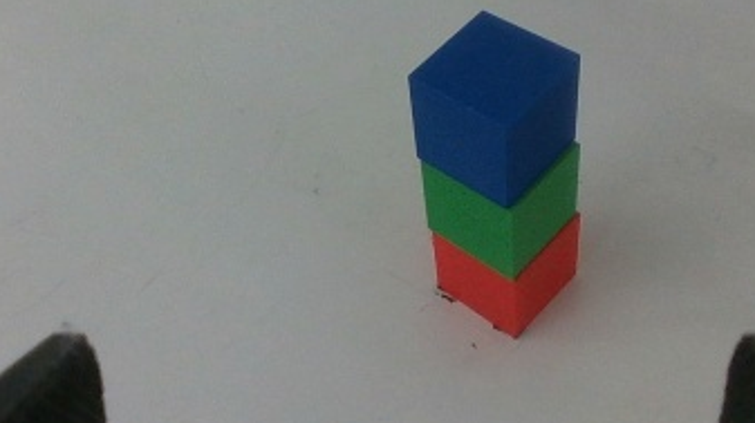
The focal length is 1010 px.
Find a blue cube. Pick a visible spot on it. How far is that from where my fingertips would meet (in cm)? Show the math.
Where the fingertips would meet: at (403, 421), depth ~ 11.9 cm
Blue cube: at (498, 79), depth ~ 39.7 cm
Ahead = object depth - fingertip depth = 39.7 - 11.9 = 27.8 cm
Right of the fingertips ~ 5.4 cm
Down from the fingertips ~ -5.9 cm
Straight-line distance = sqrt(ahead**2 + right**2 + down**2) = sqrt(27.8**2 + 5.4**2 + (-5.9)**2) = 28.9 cm
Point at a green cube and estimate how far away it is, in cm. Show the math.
Position in the image: (502, 233)
Edge pixels: (430, 226), (574, 207)
Size in the image = sqrt((574 - 430)**2 + (226 - 207)**2) = 145 px
True size ~ 6.6 cm
Distance from the camera = focal length * true size / size in the image = 1010 * 6.6 / 145 = 46.0 cm
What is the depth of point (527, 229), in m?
0.44
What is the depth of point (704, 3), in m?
0.64
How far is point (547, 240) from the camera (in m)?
0.46
